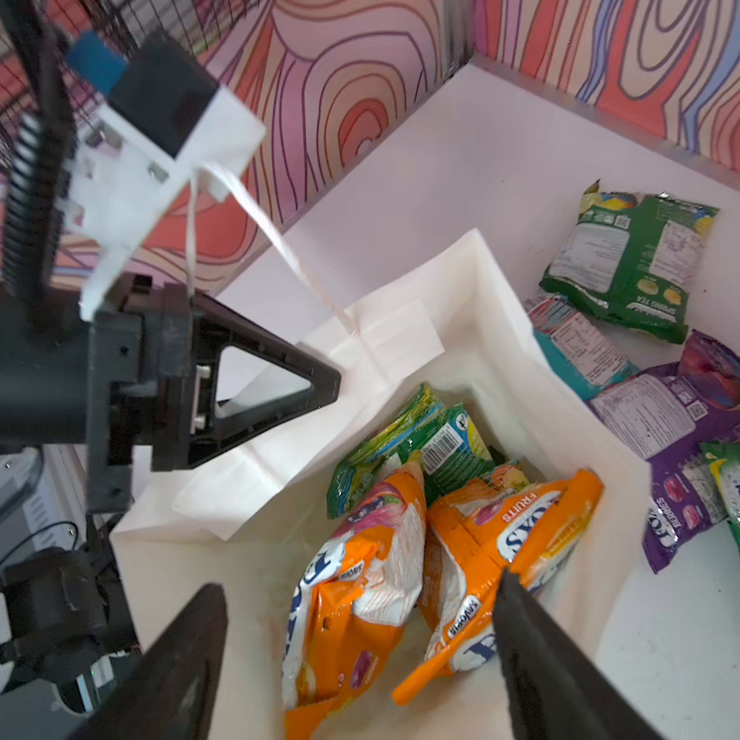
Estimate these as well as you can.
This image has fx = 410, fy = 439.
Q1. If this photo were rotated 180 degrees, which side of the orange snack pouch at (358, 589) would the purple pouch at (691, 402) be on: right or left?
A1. left

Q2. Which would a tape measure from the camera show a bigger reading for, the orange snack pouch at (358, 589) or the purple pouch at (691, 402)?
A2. the purple pouch

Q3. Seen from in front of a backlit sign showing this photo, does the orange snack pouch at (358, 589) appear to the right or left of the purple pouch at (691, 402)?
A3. left

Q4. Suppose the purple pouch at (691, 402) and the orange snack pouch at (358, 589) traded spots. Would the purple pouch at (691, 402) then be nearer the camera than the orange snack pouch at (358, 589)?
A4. yes

